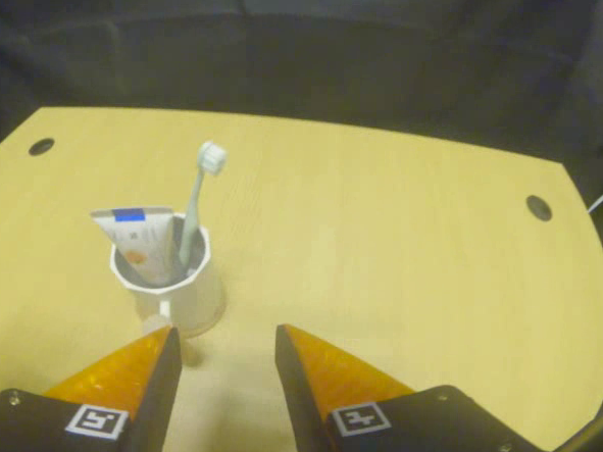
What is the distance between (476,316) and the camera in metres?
0.34

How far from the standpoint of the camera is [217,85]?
603mm

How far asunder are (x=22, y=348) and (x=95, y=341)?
101 millimetres

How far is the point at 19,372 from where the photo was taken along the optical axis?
9.02 inches

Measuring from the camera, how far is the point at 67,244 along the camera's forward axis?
1.144 ft

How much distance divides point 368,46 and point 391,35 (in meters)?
0.05

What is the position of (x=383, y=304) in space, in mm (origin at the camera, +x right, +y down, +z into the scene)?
(92, 97, 344)

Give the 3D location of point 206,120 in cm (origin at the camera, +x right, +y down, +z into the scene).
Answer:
(-16.5, -21.2, 53.9)

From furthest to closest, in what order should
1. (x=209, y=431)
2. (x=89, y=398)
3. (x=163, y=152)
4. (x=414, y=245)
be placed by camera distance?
(x=163, y=152), (x=414, y=245), (x=209, y=431), (x=89, y=398)

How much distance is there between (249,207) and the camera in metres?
0.42

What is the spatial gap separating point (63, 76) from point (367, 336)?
0.92 m

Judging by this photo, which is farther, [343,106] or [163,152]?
[343,106]

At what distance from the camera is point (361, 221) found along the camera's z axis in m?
0.41

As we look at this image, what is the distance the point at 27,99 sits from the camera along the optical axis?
65.9cm

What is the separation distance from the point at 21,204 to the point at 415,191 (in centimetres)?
60.4

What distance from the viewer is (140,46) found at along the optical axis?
53.5 centimetres

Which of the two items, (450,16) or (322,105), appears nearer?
(450,16)
